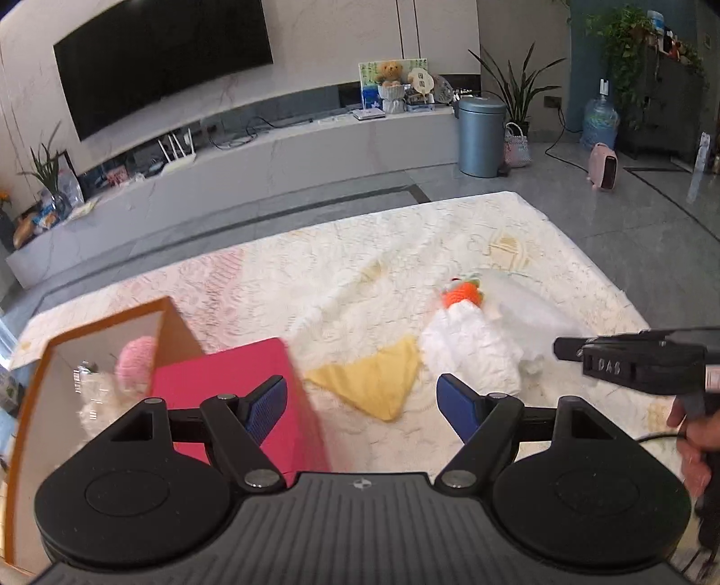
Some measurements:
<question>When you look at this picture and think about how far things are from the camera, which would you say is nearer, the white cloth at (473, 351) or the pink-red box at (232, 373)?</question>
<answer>the pink-red box</answer>
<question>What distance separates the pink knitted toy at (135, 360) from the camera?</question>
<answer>11.2 in</answer>
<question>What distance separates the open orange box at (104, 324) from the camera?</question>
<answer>11.8 in</answer>
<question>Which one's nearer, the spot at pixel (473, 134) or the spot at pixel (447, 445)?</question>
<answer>the spot at pixel (447, 445)</answer>
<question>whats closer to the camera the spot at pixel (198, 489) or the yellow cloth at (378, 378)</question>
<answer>the spot at pixel (198, 489)</answer>
